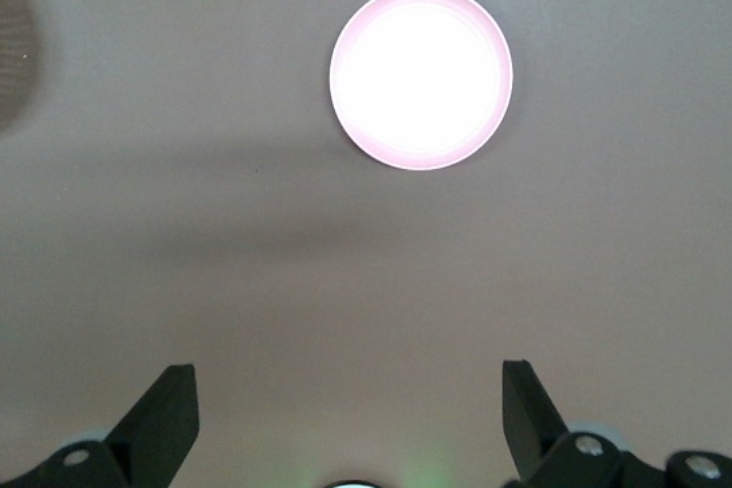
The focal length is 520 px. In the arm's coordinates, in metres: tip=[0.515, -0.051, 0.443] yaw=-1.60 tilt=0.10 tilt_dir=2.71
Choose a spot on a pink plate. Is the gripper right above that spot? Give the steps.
Pink plate: at (421, 66)
Where the gripper would land: (385, 157)
Error right in the image: about 0.040 m
Error up in the image: about 0.099 m
Image right, in the arm's axes = (cos(yaw), sin(yaw)) = (cos(-1.60), sin(-1.60)) = (-0.029, -1.000)
Image up, in the arm's axes = (-sin(yaw), cos(yaw)) = (1.000, -0.029)
Move = error right * image right + error up * image up = 0.040 * (-0.029, -1.000) + 0.099 * (1.000, -0.029) = (0.098, -0.043) m
Target = tip + move = (0.515, -0.051) + (0.098, -0.043) = (0.613, -0.094) m
Length of the move = sqrt(0.098^2 + (-0.043)^2) = 0.107 m
Lined up (within 0.02 m)? 0.107 >= 0.02, so no
